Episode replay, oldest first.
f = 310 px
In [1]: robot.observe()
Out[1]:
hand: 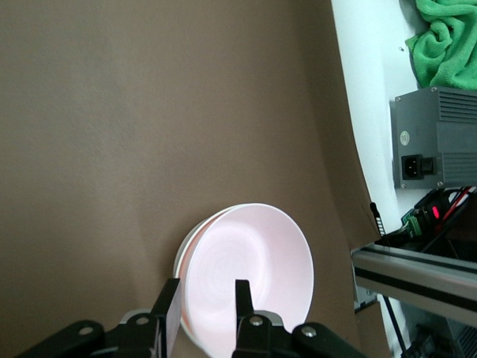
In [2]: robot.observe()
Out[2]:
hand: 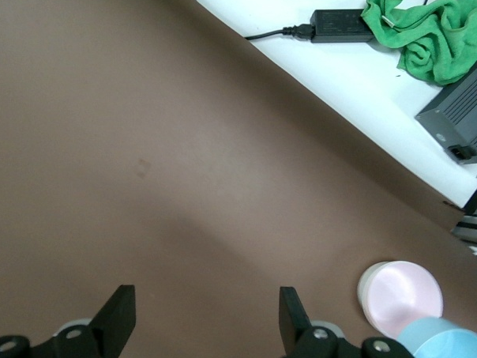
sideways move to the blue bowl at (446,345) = 0.311 metres to the right.
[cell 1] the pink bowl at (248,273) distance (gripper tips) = 0.108 metres.
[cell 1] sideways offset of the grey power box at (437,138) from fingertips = 0.249 metres to the right.
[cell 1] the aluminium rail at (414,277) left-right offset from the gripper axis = 0.176 metres to the right.
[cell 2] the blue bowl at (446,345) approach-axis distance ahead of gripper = 0.238 metres.
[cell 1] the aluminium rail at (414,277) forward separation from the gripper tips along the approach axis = 0.103 metres.
